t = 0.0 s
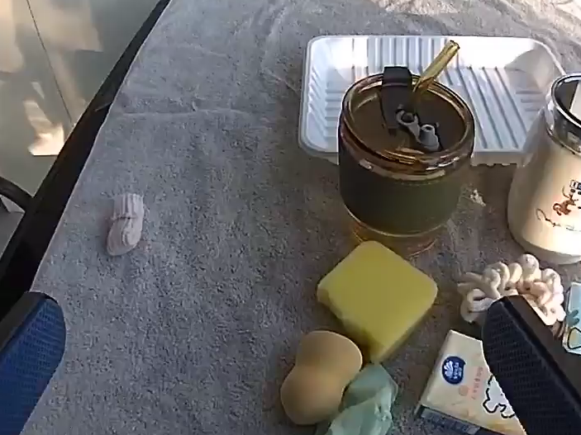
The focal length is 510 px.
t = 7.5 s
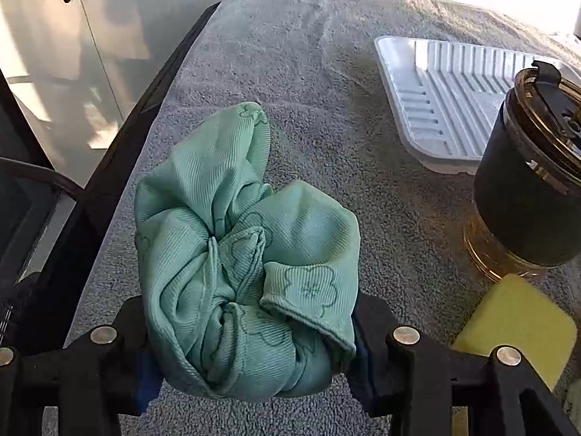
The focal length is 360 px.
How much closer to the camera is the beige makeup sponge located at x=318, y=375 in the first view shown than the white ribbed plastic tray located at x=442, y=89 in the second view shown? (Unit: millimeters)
54 mm
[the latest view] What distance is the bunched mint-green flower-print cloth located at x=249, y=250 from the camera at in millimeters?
91 mm
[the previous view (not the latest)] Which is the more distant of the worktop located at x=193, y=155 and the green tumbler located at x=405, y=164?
The worktop
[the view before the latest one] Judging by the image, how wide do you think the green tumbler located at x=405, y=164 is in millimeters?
85 mm
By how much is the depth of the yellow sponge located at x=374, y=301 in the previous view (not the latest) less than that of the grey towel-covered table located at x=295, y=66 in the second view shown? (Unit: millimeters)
63 mm
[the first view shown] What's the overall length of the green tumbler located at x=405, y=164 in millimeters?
129 mm
